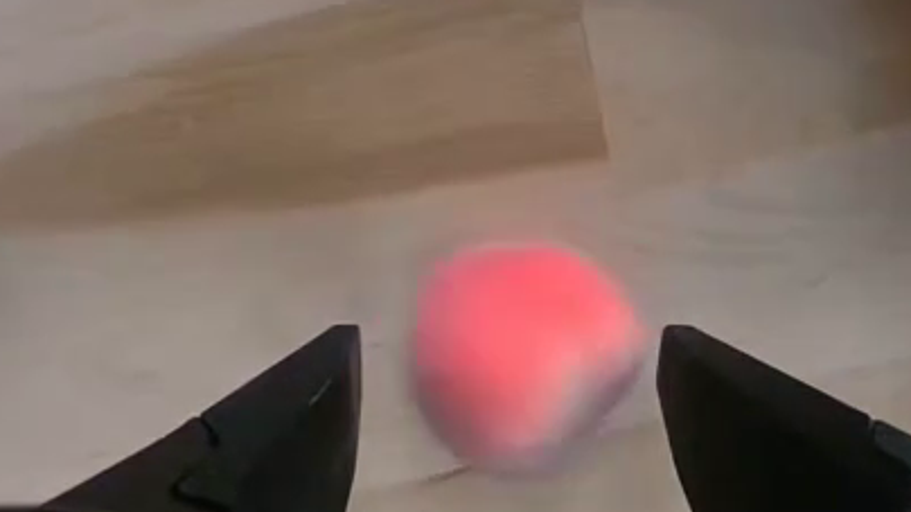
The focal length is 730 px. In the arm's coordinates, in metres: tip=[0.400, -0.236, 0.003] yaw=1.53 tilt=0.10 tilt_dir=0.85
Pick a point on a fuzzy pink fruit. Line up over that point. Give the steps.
Fuzzy pink fruit: at (526, 328)
Where the gripper would land: (515, 326)
Error right in the picture: about 0.001 m
Error up in the picture: about -0.001 m
Picture right, in the arm's axes = (cos(yaw), sin(yaw)) = (cos(1.53), sin(1.53)) = (0.041, 0.999)
Picture up, in the arm's axes = (-sin(yaw), cos(yaw)) = (-0.999, 0.041)
Move = error right * picture right + error up * picture up = 0.001 * (0.041, 0.999) + (-0.001) * (-0.999, 0.041) = (0.001, 0.001) m
Target = tip + move = (0.400, -0.236) + (0.001, 0.001) = (0.401, -0.235) m
Distance to move = sqrt(0.001^2 + 0.001^2) = 0.001 m
Lined up before moving (within 0.02 m)? 0.001 < 0.02, so yes
